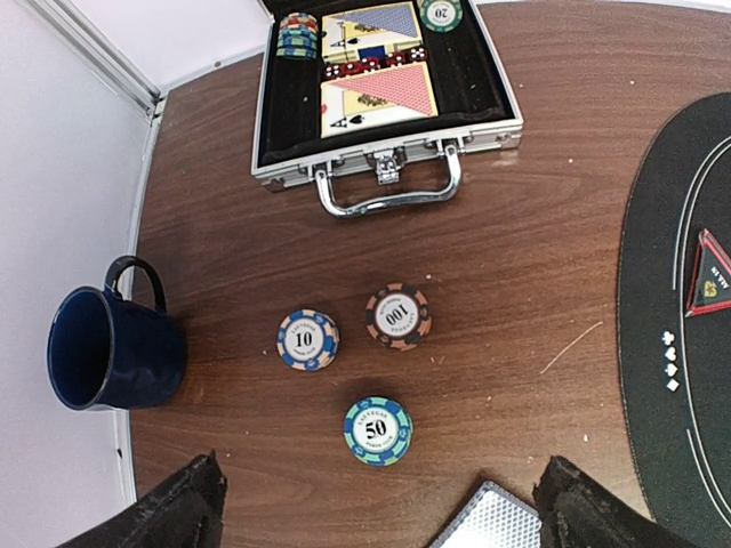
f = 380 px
(1) Depth of the surface at (122, 147) from the viewer? Answer in inches.
Solution: 15.5
(2) At what distance from the camera does the surface at (450, 195) appear? Answer in inches.
Solution: 10.3
(3) Next, the distance between the surface at (302, 417) and the surface at (432, 186). Answer in inches.
Solution: 7.5
